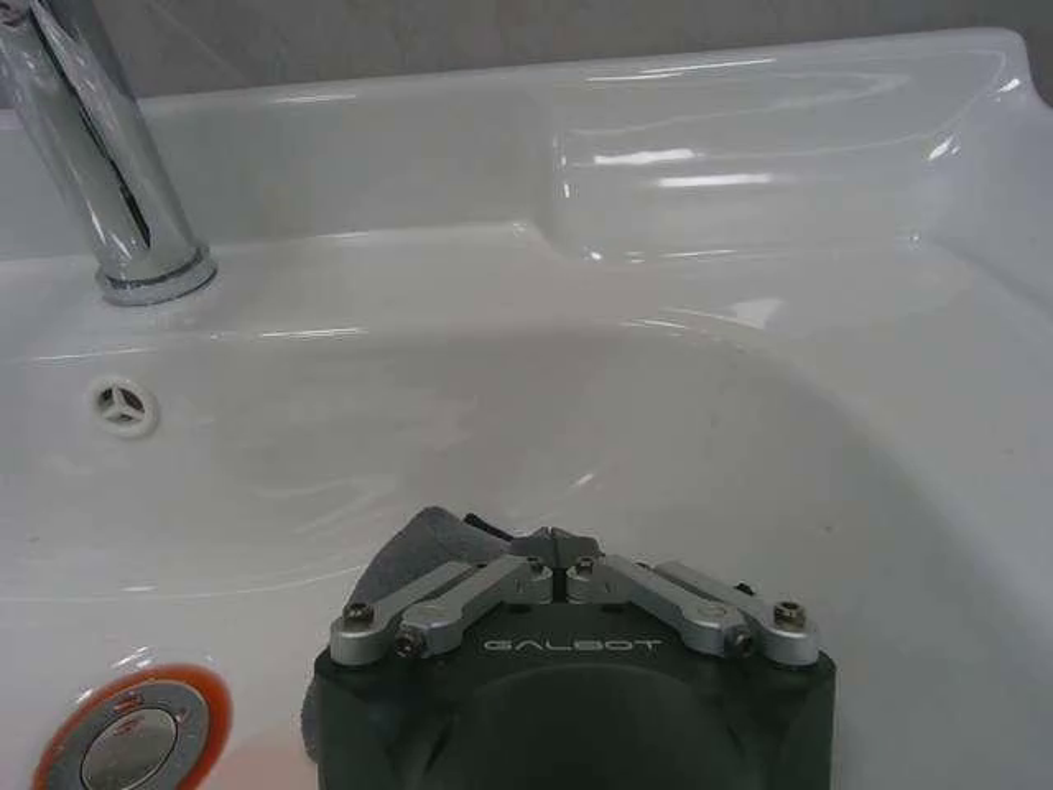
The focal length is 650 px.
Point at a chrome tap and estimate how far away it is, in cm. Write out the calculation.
Pixel: (99, 165)
Endpoints: (48, 169), (144, 122)
Span in the image = sqrt((144 - 48)**2 + (169 - 122)**2) = 107 px
Physical span ~ 4.3 cm
Distance = focal length * physical span / span in the image = 650 * 4.3 / 107 = 26.1 cm
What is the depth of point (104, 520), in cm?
28.3
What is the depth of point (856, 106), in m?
0.290
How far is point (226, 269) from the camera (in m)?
0.302
